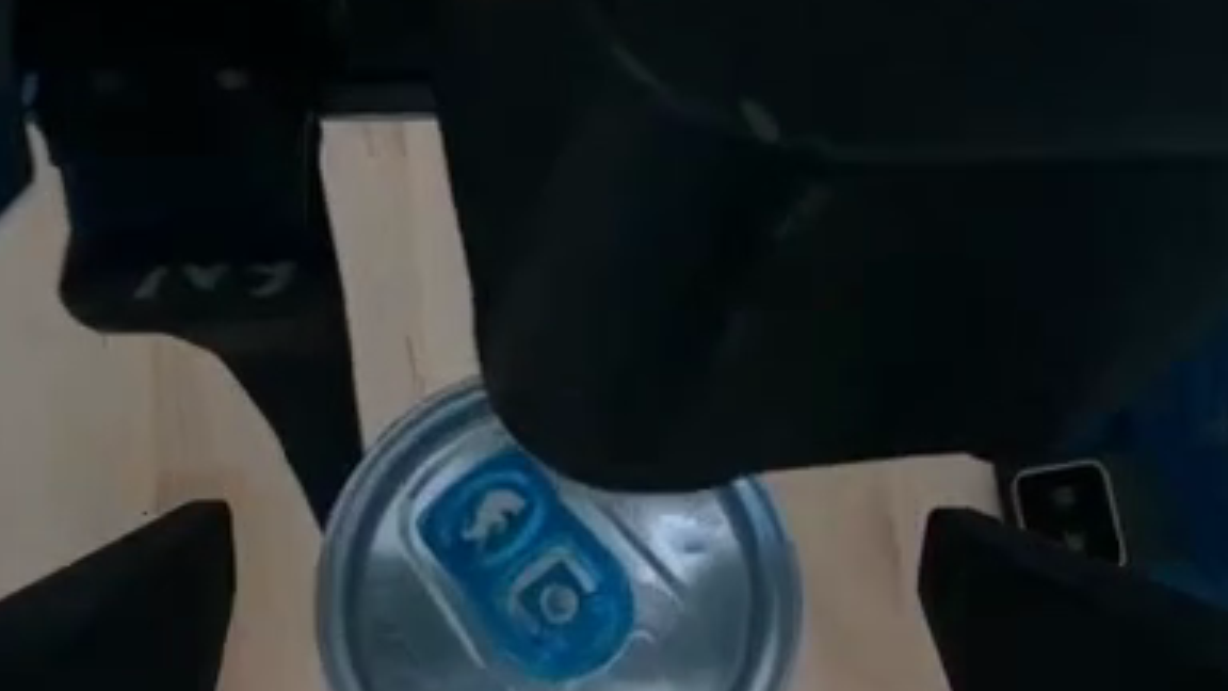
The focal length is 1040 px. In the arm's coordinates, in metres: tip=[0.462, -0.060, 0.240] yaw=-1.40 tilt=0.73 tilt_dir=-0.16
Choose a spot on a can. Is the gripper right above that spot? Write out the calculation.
Can: at (561, 619)
Spot straight below the gripper: (608, 565)
Offset right in the image ~ -0.003 m
Offset up in the image ~ -0.006 m
Image right, in the arm's axes = (cos(yaw), sin(yaw)) = (cos(-1.40), sin(-1.40)) = (0.170, -0.985)
Image up, in the arm's axes = (-sin(yaw), cos(yaw)) = (0.985, 0.170)
Move = offset right * image right + offset up * image up = -0.003 * (0.170, -0.985) + (-0.006) * (0.985, 0.170) = (-0.006, 0.002) m
Goal = tip + move = (0.462, -0.060) + (-0.006, 0.002) = (0.456, -0.058) m
Distance to move = sqrt((-0.006)**2 + 0.002**2) = 0.006 m
Lined up (within 0.02 m)? 0.006 < 0.02, so yes
